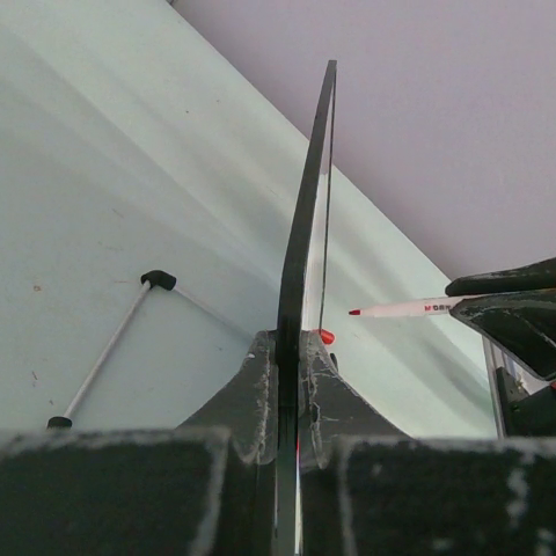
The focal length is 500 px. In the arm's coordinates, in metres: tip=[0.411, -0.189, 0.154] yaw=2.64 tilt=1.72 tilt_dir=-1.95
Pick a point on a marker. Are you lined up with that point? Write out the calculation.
Marker: at (422, 307)
Going straight down, the gripper lands at: (81, 527)
Offset right in the picture ~ 0.119 m
Offset up in the picture ~ 0.119 m
Picture right, in the arm's axes = (cos(yaw), sin(yaw)) = (cos(2.64), sin(2.64)) = (-0.877, 0.481)
Picture up, in the arm's axes = (-sin(yaw), cos(yaw)) = (-0.481, -0.877)
Move = offset right * picture right + offset up * picture up = 0.119 * (-0.877, 0.481) + 0.119 * (-0.481, -0.877) = (-0.162, -0.047) m
Goal = tip + move = (0.411, -0.189) + (-0.162, -0.047) = (0.249, -0.236) m
Distance to move = sqrt((-0.162)**2 + (-0.047)**2) = 0.169 m
Lined up (within 0.02 m)? 0.169 >= 0.02, so no
